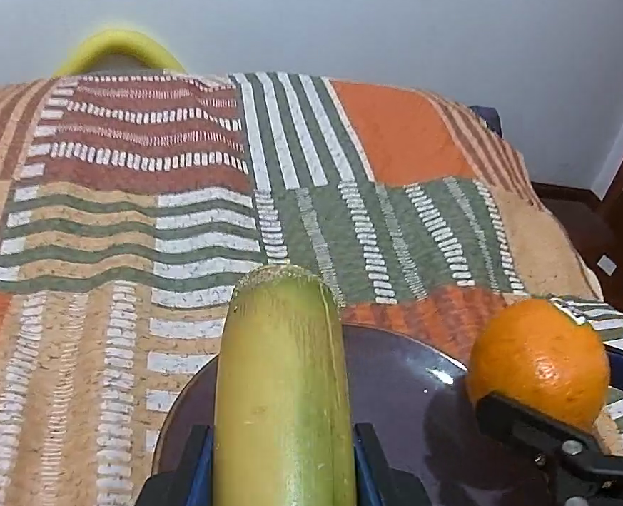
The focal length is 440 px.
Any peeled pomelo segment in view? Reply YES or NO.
NO
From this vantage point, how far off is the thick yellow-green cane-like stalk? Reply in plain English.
From where the picture was taken, the thick yellow-green cane-like stalk is about 3.4 inches away.
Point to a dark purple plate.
(399,394)
